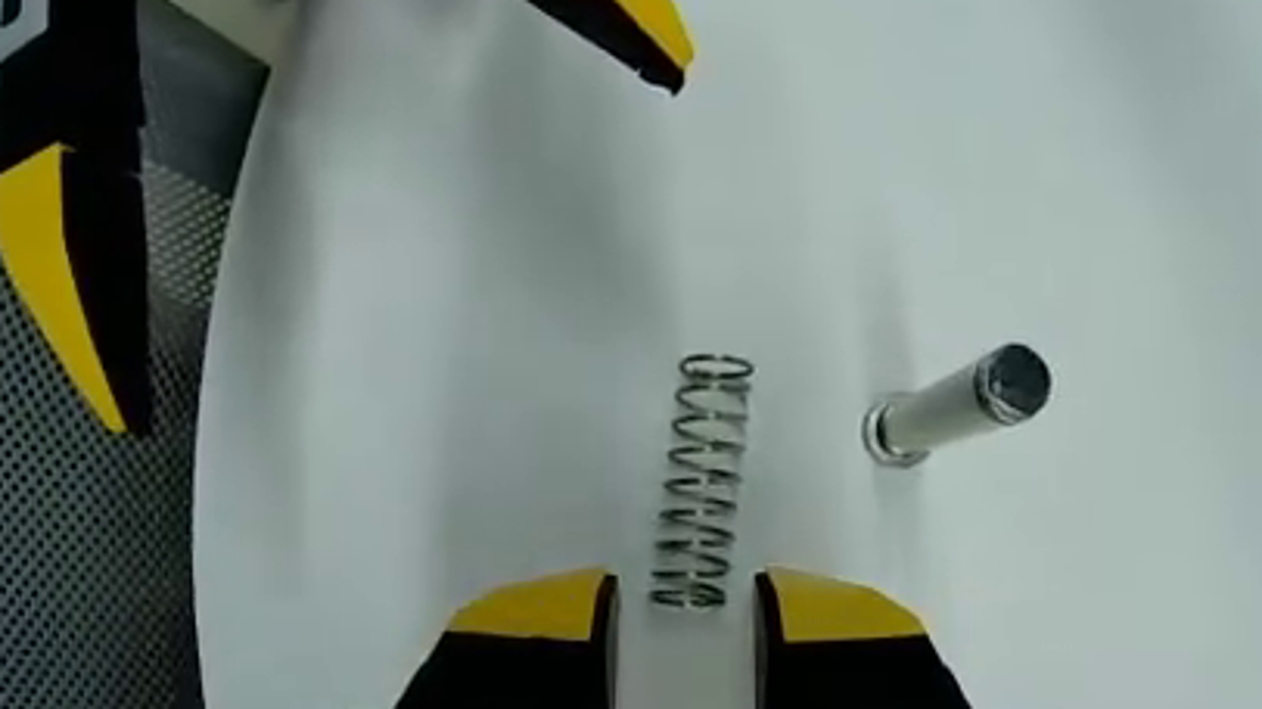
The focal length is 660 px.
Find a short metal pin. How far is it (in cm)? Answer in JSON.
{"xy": [962, 402], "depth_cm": 8.8}
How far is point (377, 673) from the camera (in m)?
0.12
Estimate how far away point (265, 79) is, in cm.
18.4
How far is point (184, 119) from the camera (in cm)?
16.6
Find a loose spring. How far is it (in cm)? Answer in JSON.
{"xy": [707, 480], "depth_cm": 13.4}
